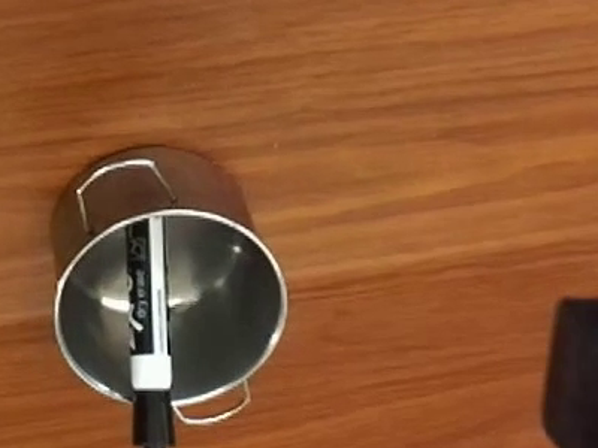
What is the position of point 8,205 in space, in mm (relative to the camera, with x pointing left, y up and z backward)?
(131, 8, -483)

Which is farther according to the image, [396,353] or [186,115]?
[396,353]

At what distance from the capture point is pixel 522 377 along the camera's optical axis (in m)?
0.610

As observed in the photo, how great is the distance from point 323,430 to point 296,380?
0.040 metres

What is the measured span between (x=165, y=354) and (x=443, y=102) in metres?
0.170

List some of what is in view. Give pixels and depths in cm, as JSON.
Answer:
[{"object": "marker", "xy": [150, 312], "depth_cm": 46.2}]

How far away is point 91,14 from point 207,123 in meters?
0.073

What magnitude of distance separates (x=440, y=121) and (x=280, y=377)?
0.154 meters

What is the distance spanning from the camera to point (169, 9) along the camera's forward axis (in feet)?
1.503

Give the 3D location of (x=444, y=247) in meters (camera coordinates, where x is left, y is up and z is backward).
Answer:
(-0.068, -0.011, -0.554)

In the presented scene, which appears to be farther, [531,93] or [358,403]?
[358,403]

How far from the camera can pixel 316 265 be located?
54.1cm

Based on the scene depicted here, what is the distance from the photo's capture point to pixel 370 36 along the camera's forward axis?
487 millimetres

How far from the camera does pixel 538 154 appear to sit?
1.772 ft

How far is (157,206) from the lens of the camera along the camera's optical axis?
0.429 meters

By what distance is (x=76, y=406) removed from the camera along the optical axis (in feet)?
1.807

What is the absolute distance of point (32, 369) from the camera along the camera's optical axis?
1.746 ft

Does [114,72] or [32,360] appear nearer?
[114,72]
